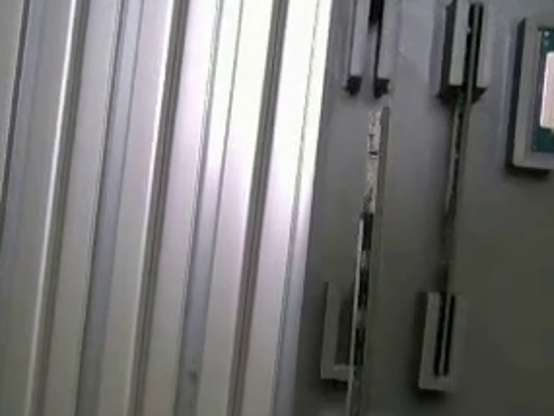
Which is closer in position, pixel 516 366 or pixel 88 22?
pixel 516 366

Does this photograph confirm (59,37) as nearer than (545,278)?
No

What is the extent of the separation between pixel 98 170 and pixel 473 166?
0.15 meters

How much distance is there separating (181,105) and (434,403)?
0.504ft

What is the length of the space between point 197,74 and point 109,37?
0.127 feet

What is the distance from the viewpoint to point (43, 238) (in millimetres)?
309

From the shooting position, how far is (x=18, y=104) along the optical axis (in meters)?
0.32

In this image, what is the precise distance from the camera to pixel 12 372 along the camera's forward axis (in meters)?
0.31

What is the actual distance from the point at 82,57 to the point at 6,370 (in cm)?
13.0

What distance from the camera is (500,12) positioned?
0.30m

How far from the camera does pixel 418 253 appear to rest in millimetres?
294

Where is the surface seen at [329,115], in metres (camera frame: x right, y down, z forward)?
(0.020, -0.036, 0.300)

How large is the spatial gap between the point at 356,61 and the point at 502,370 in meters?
0.13

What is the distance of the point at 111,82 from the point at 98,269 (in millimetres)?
76

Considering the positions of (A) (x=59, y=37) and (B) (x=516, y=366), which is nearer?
(B) (x=516, y=366)

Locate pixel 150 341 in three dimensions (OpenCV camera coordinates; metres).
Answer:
(-0.051, 0.054, 0.306)

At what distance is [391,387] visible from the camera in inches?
11.44

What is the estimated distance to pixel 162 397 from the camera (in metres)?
0.30

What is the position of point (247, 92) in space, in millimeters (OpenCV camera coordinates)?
(-12, -46, 310)

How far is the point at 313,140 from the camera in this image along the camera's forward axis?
30.8 cm

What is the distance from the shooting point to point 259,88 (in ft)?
1.02
